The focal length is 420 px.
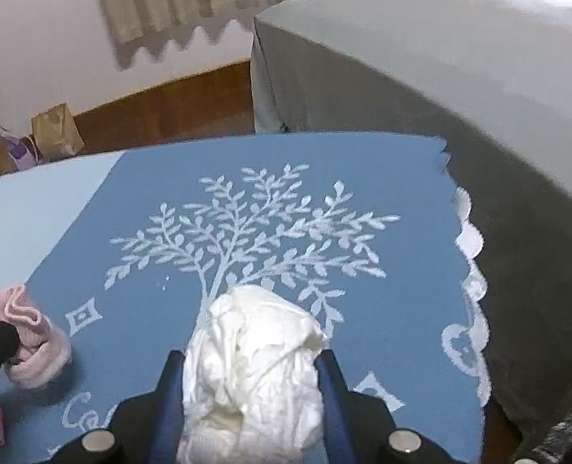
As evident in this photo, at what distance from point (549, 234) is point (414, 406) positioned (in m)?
0.370

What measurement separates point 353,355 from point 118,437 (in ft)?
0.479

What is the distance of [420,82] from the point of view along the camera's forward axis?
0.669m

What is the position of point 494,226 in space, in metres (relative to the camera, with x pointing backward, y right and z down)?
(-0.539, 0.294, -0.011)

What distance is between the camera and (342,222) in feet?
0.949

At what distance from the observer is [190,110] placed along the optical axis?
2.073 metres

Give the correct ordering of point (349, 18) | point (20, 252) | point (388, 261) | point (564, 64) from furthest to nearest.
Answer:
point (349, 18) > point (564, 64) > point (20, 252) > point (388, 261)

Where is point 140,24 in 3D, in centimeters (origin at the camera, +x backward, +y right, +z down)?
(-174.2, -66.7, -100.5)

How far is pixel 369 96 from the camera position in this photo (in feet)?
2.704

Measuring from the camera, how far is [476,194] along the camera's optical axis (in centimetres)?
56.4

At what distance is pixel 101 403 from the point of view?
198 millimetres

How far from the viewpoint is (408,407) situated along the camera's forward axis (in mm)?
173

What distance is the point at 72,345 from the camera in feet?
0.769

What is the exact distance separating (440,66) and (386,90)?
120mm

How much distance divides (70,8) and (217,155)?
1851 millimetres

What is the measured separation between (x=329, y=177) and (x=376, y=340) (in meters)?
0.163

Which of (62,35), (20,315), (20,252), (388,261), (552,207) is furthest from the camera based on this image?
(62,35)

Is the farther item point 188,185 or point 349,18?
point 349,18

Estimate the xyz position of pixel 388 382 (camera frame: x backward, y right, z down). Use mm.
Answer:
(-186, 50, 70)

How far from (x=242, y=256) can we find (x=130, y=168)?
208mm

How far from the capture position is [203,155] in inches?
15.78

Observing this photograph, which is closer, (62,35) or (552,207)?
(552,207)

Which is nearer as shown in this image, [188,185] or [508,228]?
[188,185]
